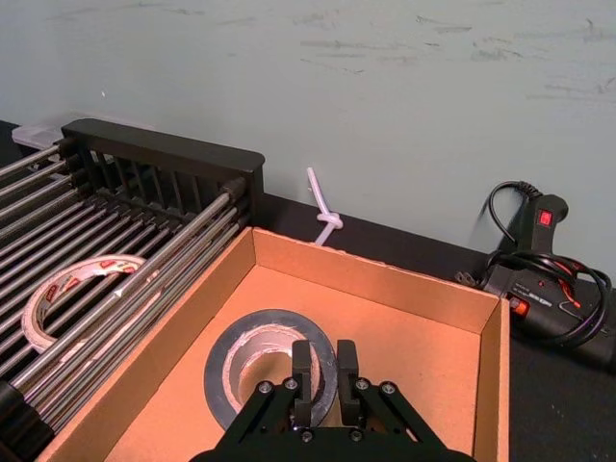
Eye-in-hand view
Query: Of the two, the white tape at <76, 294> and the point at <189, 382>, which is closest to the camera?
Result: The point at <189, 382>
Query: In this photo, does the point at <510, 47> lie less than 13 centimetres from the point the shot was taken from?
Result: No
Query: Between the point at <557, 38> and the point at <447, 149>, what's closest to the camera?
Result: The point at <557, 38>
